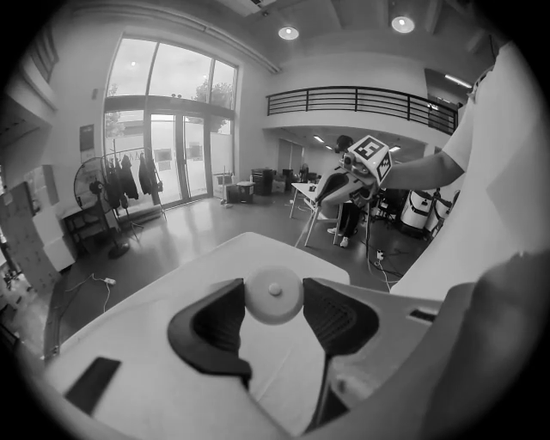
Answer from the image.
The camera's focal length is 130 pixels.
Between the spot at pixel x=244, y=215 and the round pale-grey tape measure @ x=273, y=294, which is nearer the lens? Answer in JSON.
{"answer": "round pale-grey tape measure @ x=273, y=294"}
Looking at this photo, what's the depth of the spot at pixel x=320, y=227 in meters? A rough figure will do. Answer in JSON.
{"answer_m": 2.6}
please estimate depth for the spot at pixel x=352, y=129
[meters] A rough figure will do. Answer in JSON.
{"answer_m": 3.2}
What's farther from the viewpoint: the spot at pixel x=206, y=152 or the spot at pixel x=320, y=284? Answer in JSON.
{"answer": "spot at pixel x=206, y=152"}
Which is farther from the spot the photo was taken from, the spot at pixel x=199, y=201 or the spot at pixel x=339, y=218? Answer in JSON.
{"answer": "spot at pixel x=199, y=201"}
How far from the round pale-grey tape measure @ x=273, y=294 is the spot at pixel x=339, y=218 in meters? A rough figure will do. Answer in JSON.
{"answer_m": 2.0}
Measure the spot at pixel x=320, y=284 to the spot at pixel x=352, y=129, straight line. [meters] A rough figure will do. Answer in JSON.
{"answer_m": 4.8}
